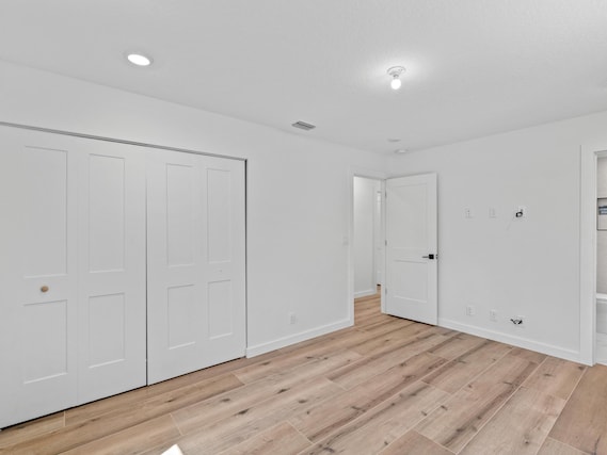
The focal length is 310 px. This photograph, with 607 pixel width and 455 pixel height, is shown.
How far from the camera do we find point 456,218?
396 cm

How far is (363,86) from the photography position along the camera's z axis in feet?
7.99

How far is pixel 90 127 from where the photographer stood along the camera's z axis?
95.7 inches

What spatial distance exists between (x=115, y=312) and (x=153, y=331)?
1.13 feet

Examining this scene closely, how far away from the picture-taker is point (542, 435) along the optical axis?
1966 millimetres

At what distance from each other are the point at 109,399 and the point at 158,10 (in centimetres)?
271

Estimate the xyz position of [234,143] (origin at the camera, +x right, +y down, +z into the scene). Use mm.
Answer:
(-689, -845, 3182)

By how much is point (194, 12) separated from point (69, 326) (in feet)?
7.54

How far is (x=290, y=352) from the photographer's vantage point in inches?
134

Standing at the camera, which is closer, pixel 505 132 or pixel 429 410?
pixel 429 410

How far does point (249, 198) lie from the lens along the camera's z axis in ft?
10.8

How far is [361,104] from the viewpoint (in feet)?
9.19

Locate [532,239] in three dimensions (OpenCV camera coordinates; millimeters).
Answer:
(2496, 129, 3306)

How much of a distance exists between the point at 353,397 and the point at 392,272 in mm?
2463

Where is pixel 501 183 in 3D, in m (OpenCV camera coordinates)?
(2.31, -0.51, 3.55)

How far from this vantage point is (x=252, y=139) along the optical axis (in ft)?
10.9

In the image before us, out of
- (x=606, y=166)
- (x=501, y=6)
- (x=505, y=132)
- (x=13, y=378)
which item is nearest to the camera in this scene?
(x=501, y=6)

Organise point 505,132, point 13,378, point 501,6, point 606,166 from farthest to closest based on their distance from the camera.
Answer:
point 606,166, point 505,132, point 13,378, point 501,6

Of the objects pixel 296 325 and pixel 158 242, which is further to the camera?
pixel 296 325

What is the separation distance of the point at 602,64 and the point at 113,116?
353 cm

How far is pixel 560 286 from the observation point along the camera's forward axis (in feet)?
10.2

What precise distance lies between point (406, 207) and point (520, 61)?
2557 millimetres

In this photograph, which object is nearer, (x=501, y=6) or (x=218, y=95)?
(x=501, y=6)
